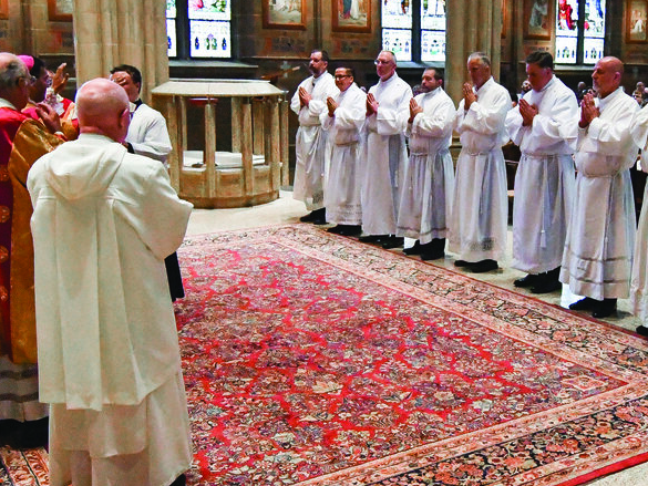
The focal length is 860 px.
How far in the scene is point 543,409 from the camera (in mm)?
4315

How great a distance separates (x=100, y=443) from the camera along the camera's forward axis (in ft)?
10.4

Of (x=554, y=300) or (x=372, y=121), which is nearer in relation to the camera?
(x=554, y=300)

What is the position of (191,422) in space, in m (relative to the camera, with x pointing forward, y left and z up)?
(4.27, 0.64, -0.88)

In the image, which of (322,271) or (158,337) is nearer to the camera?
(158,337)

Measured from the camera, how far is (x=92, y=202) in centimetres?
309

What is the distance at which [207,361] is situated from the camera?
511 cm

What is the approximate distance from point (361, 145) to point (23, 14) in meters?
7.72

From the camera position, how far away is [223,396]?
15.0ft

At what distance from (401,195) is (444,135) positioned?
28.8 inches

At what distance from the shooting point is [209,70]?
15530 millimetres

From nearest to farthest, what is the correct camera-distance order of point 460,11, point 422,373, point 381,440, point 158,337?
point 158,337 < point 381,440 < point 422,373 < point 460,11

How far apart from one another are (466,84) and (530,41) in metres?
13.0

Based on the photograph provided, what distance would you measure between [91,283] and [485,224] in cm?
488

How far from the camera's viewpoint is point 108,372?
310cm

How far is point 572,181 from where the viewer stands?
6.68 meters

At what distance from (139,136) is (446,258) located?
3144 millimetres

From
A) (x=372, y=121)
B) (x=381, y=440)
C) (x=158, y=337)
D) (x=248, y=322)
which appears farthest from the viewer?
(x=372, y=121)

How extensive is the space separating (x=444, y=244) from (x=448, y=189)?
2.01ft

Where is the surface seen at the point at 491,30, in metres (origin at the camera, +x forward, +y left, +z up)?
(12.08, -2.40, 3.04)

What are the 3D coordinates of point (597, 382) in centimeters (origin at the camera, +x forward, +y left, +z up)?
(467, -152, -78)

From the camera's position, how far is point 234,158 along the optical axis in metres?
11.6

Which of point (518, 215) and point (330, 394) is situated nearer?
point (330, 394)
